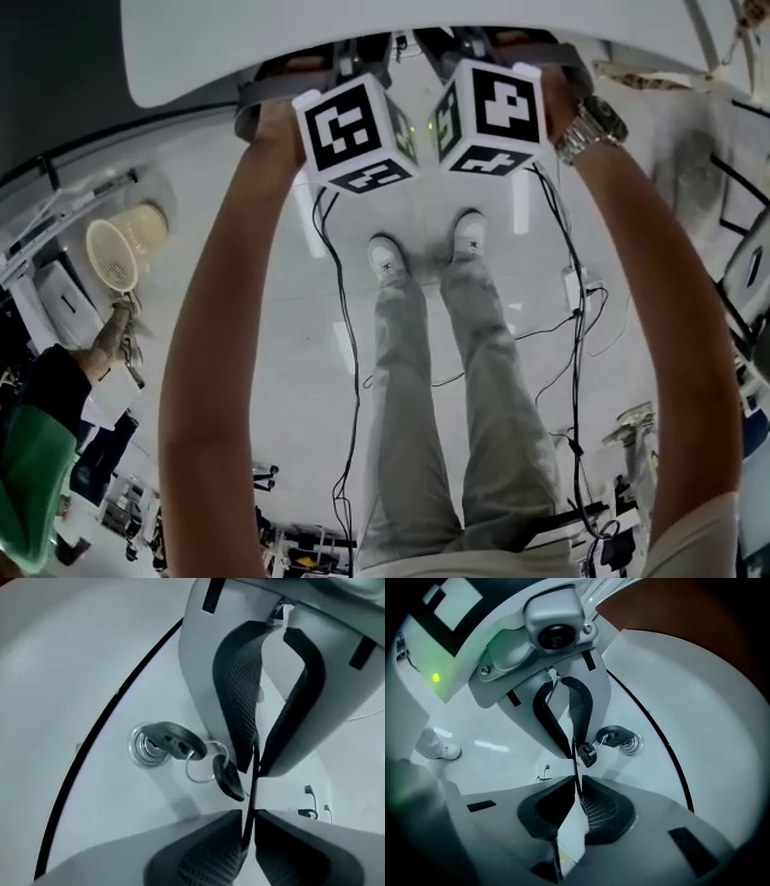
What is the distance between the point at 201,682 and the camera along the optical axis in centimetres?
11.0

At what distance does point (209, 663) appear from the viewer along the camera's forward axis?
101 mm

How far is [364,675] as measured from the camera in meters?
0.056

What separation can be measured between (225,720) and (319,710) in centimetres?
6.2

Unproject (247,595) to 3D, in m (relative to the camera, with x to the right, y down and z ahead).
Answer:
(0.023, -0.069, 0.069)

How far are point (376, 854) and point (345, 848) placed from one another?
0.011 m

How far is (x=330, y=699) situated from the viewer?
7.5cm

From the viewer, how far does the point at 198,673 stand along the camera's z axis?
0.354 ft

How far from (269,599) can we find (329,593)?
0.095 ft

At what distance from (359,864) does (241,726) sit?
9.9 centimetres

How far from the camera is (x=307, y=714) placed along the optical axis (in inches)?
3.35

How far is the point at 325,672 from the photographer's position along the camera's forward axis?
6.9cm

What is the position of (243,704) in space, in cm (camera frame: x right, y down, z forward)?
(3.4, -1.9, 11.1)

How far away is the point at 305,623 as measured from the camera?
62mm

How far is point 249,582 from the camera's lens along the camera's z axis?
2.53 inches

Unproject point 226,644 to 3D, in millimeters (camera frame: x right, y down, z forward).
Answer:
(18, -52, 92)

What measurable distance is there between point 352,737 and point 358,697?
0.659 m
